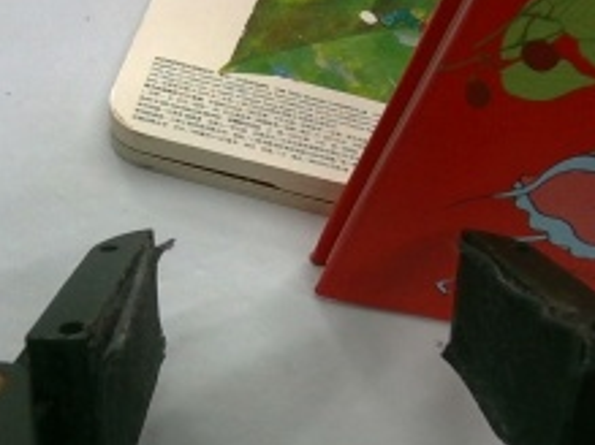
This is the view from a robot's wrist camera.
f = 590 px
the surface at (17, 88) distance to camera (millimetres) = 142
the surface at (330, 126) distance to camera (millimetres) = 147
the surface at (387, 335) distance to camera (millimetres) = 134
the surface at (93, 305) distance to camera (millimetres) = 71
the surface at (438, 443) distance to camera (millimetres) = 123
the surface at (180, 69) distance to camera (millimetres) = 146
